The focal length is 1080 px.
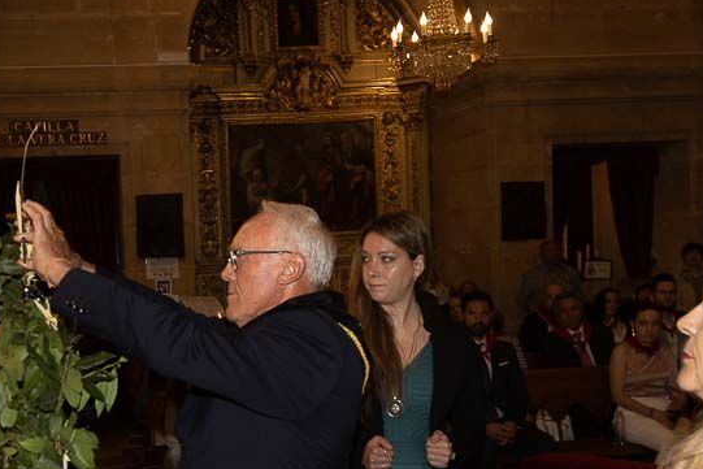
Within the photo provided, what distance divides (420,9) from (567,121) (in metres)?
2.65

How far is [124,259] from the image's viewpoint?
13.3 metres

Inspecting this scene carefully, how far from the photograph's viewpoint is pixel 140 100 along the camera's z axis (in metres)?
13.3

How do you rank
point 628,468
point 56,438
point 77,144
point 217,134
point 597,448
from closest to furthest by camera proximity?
point 56,438
point 628,468
point 597,448
point 77,144
point 217,134

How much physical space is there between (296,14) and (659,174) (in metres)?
5.53

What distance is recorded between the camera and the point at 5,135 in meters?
13.1

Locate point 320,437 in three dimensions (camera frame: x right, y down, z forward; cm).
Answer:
(-7, 46, 246)

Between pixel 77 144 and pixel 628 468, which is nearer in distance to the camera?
pixel 628 468

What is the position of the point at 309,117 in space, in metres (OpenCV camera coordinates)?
(-0.62, -1.68, 15.82)

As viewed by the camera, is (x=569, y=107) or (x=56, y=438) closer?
(x=56, y=438)

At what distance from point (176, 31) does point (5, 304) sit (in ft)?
37.8

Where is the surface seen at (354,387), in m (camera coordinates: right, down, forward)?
(0.00, 0.35, 2.50)

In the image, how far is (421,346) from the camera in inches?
135

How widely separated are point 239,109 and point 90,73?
2.89 metres

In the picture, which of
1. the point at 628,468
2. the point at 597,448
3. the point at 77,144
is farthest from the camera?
the point at 77,144

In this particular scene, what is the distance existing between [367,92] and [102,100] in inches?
169

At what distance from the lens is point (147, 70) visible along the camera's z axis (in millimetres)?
13340

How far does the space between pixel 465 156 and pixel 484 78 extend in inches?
45.6

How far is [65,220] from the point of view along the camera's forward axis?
1394 cm

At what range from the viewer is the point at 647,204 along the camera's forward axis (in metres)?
15.6

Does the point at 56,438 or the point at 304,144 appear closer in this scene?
the point at 56,438

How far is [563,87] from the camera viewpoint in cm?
1480

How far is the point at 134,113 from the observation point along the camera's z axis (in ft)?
43.8
